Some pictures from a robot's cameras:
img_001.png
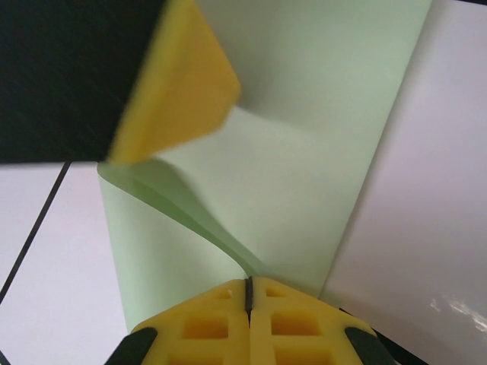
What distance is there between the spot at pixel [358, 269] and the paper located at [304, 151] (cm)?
Just about 3.9 centimeters.
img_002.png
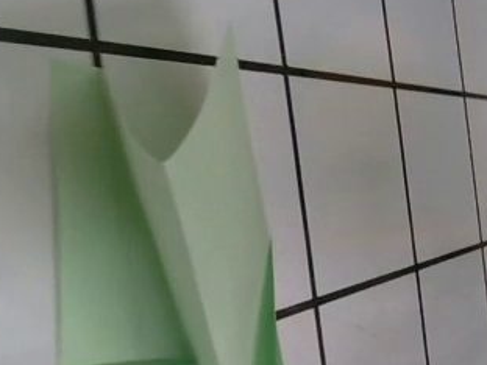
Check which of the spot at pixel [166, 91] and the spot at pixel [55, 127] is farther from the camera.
Looks like the spot at pixel [166, 91].
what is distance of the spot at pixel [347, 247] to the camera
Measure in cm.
About 29.2 centimeters from the camera.
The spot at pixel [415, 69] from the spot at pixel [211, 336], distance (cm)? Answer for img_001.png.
Straight line: 9.4 centimeters.
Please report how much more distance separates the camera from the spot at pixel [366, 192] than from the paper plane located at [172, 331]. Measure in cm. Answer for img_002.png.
Something like 10.9 centimeters.
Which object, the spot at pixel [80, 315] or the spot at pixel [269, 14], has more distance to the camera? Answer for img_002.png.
The spot at pixel [269, 14] is further.
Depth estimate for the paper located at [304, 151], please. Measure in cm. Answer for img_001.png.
Depth: 9.8 centimeters.
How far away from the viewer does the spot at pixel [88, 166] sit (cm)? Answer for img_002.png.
Roughly 18.6 centimeters.
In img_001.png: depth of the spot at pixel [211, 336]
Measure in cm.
The depth is 7.1 centimeters.
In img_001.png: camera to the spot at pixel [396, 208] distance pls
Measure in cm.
Roughly 8.5 centimeters from the viewpoint.
